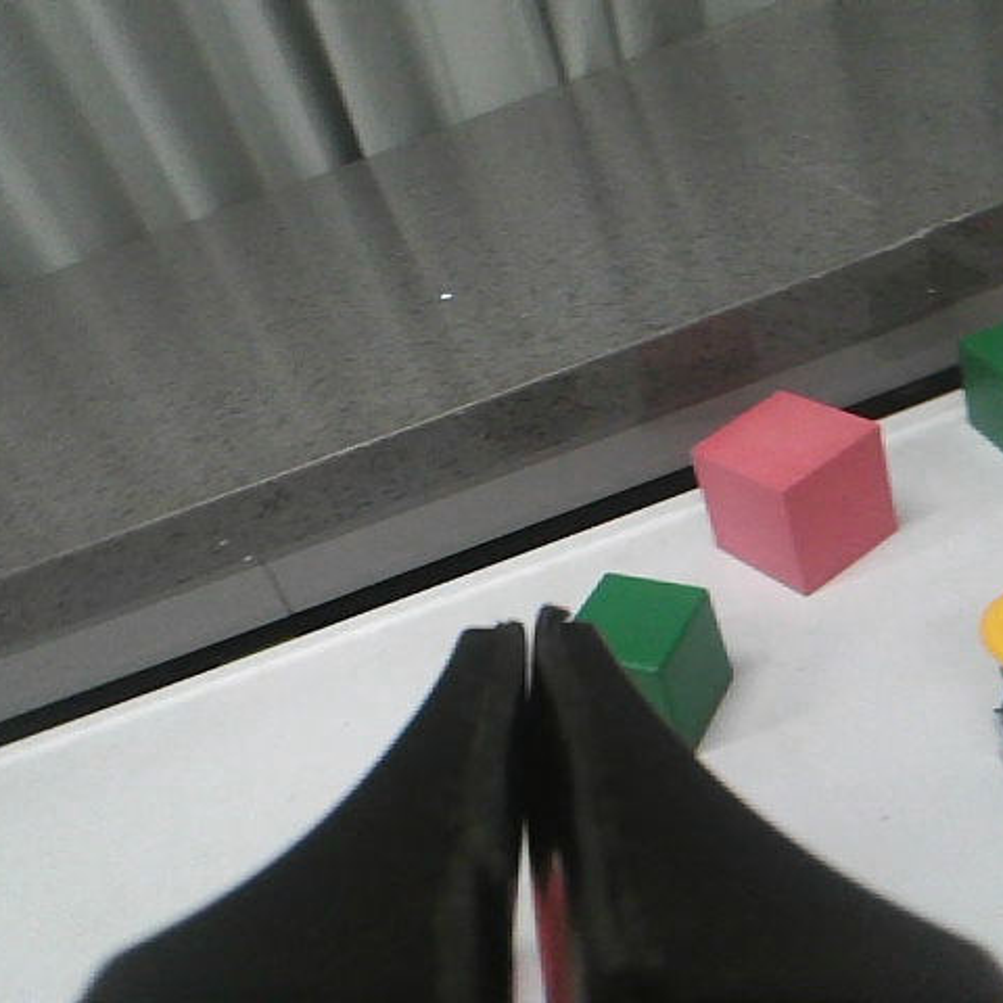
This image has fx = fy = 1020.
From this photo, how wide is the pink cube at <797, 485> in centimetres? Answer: 9.4
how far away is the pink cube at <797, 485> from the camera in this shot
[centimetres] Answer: 43.6
